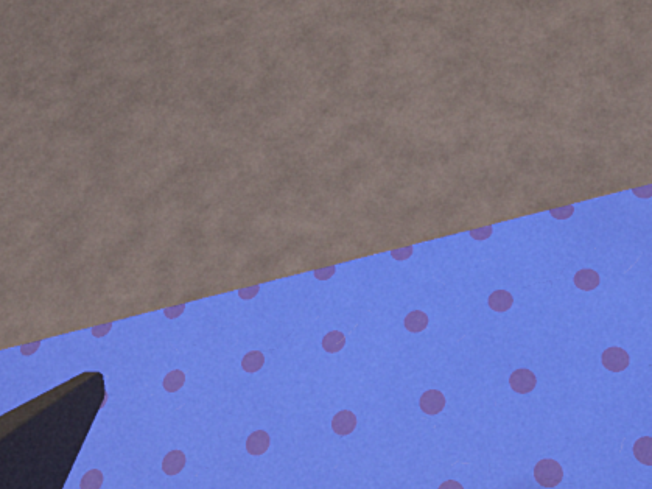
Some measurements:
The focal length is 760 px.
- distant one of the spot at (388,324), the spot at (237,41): The spot at (237,41).
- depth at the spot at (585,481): 0.35 metres.
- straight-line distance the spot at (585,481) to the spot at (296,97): 1.34 metres.
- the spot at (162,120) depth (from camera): 1.68 metres.
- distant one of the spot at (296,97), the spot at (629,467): The spot at (296,97).
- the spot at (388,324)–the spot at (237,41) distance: 1.45 metres.
